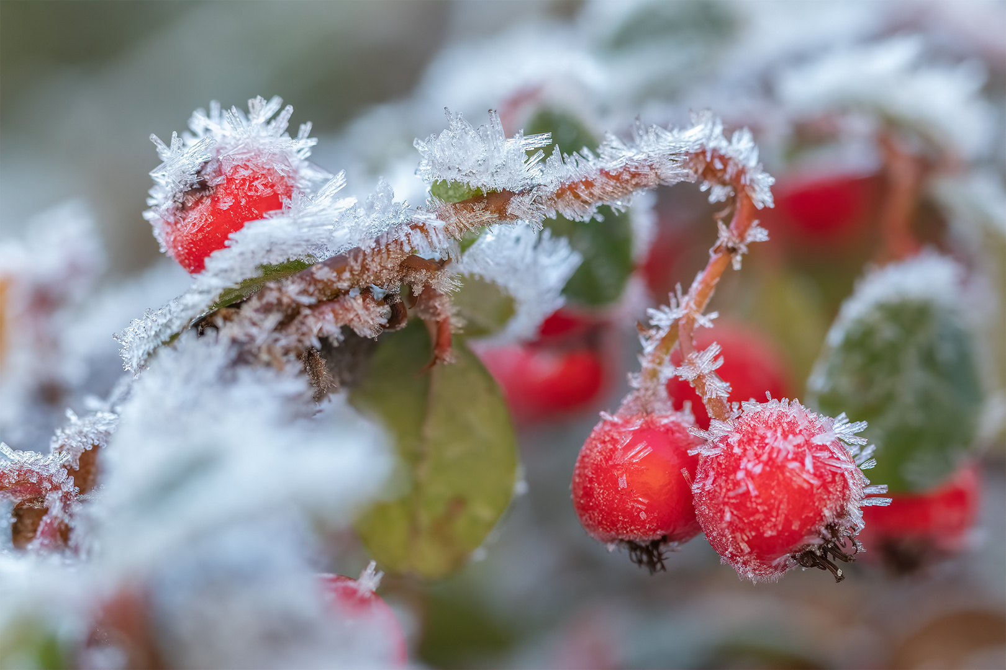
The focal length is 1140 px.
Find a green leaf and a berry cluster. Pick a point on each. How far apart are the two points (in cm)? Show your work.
Green leaf: at (436, 455), depth: about 6.7 cm
Berry cluster: at (729, 486), depth: about 5.1 cm
Difference in the image plane: about 1.4 cm
Depth difference = 6.7 - 5.1 = 1.6 cm
Distance = sqrt(difference in the image plane^2 + depth difference^2) = sqrt(1.4^2 + 1.6^2) = 2.1 cm
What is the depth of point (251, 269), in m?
0.050
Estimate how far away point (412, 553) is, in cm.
6.8
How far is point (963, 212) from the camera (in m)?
0.090
